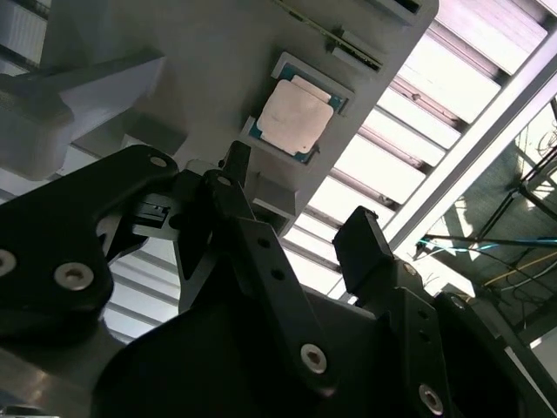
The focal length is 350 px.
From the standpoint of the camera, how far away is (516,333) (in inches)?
45.75

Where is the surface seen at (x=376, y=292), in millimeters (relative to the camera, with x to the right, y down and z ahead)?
(33, 28, 114)

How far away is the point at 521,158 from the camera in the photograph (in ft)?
3.717

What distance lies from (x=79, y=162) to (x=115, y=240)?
0.220 m

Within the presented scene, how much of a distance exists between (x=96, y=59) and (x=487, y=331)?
0.268 m

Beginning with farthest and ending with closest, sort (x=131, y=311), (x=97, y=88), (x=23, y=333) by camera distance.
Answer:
(x=131, y=311), (x=97, y=88), (x=23, y=333)

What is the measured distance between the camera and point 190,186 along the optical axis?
4.39 inches

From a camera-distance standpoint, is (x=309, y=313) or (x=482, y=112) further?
(x=482, y=112)

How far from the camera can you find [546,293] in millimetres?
1414

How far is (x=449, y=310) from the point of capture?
10.6 centimetres

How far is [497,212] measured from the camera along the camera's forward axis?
3.997ft

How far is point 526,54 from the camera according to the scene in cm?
23.1

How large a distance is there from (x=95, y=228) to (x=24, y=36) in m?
0.241

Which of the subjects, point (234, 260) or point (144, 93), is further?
point (144, 93)

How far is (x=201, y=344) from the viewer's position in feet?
0.216

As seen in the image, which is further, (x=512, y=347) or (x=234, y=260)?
(x=512, y=347)

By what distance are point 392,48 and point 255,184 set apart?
5.38 inches

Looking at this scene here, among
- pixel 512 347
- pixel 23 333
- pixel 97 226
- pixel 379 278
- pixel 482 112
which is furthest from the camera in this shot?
pixel 512 347

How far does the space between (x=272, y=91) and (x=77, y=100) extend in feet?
0.443

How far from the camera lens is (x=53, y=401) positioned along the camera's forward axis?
0.175ft

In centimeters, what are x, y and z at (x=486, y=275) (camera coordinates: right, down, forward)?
(83.6, 27.3, 136.0)

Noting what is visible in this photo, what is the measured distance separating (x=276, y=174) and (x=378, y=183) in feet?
0.275

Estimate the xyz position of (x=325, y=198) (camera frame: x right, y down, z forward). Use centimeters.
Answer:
(4.0, -0.7, 28.8)
